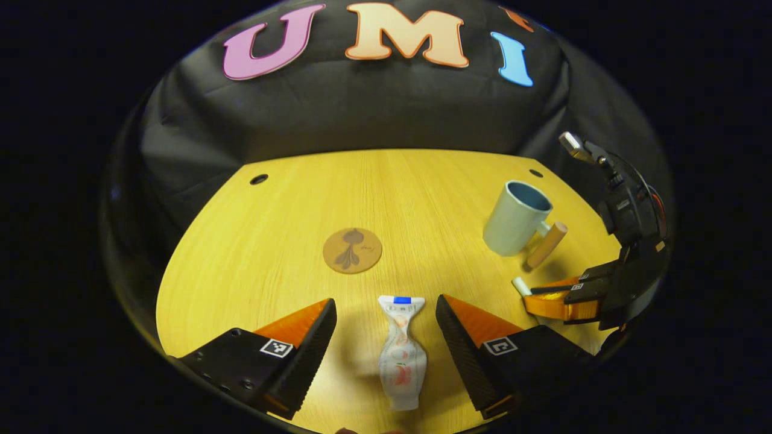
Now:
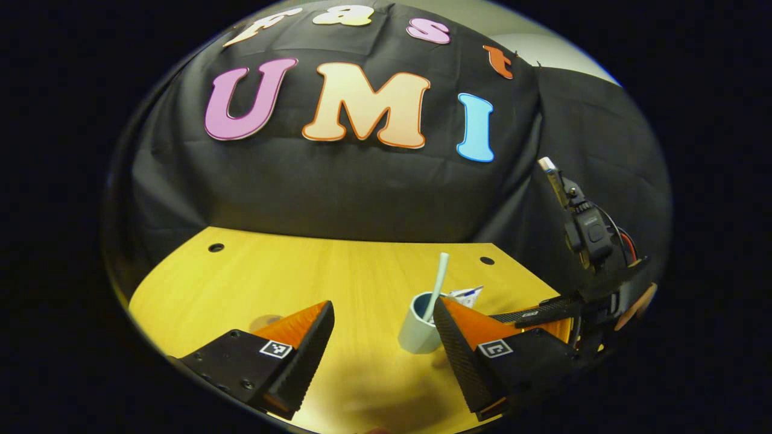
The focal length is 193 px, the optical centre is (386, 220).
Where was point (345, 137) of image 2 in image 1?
[391, 55]
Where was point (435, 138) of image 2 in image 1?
[477, 62]
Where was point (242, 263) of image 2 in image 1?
[292, 188]
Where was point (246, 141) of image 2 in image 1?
[280, 71]
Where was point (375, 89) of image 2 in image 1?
[412, 20]
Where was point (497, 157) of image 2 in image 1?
[536, 83]
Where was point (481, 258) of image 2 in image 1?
[530, 170]
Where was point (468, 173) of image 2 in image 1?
[512, 93]
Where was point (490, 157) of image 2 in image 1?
[529, 82]
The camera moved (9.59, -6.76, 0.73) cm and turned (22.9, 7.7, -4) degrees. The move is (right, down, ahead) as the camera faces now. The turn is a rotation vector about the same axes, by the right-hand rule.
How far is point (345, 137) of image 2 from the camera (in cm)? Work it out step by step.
Match in image 1: (391, 55)
Lens distortion: too large to triangulate
Estimated depth ≈ 46.7 cm
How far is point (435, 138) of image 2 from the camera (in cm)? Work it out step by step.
Match in image 1: (477, 62)
Lens distortion: too large to triangulate
Estimated depth ≈ 53.1 cm
